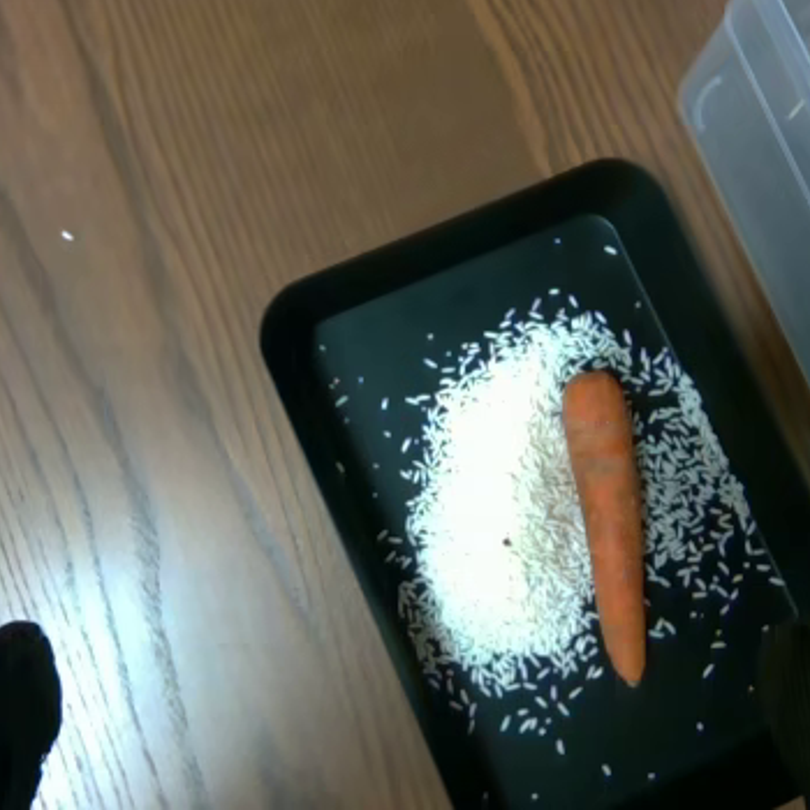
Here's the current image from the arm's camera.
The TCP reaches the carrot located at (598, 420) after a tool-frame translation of 0.083 m to the right, 0.081 m down and 0.217 m forward.
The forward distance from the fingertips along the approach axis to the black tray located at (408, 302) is 0.266 m.
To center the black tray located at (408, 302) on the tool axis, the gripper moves 0.001 m to the right and 0.044 m down.
